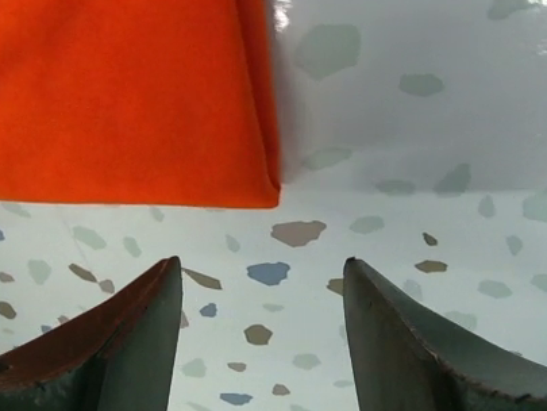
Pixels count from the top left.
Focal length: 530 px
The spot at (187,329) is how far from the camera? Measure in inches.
9.8
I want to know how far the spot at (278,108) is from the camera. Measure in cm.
15.9
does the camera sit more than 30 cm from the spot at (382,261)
No.
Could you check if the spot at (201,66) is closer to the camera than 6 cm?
No.
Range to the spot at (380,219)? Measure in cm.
17.6
